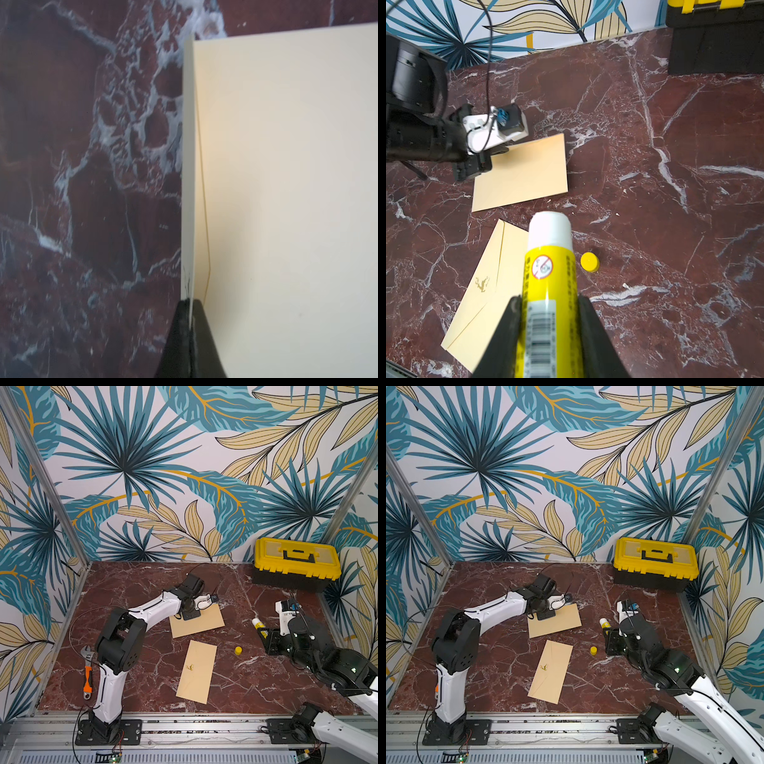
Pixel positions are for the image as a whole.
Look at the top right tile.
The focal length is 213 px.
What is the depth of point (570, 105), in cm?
47.4
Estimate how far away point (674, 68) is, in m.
0.405
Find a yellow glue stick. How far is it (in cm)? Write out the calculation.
Location: (550, 258)
Edges: (522, 294), (576, 294)
Apparent span = 576 − 522 = 54 px
Actual span ≈ 2.3 cm
Distance = focal length × actual span / apparent span = 213 × 2.3 / 54 = 9.1 cm
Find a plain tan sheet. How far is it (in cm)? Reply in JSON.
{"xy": [525, 173], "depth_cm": 43.1}
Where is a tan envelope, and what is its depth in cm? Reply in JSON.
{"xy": [486, 294], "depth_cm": 37.4}
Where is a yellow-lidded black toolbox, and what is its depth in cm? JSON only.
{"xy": [758, 39], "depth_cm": 31.3}
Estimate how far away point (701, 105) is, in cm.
37.5
